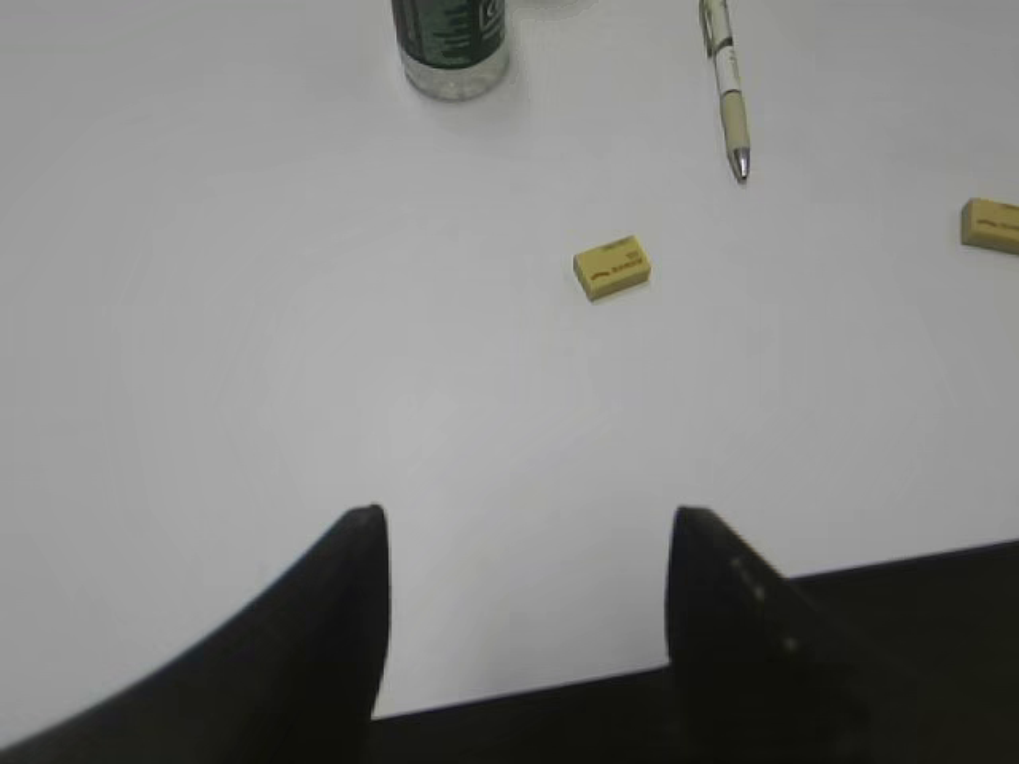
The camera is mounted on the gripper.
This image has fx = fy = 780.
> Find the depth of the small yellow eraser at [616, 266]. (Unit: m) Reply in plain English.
It's about 0.371 m away.
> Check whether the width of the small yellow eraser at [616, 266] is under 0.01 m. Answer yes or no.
No
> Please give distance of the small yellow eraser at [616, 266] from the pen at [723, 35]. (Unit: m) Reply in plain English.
About 0.166 m, straight-line.
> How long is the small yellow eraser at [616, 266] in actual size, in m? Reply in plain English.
I'd say 0.034 m.
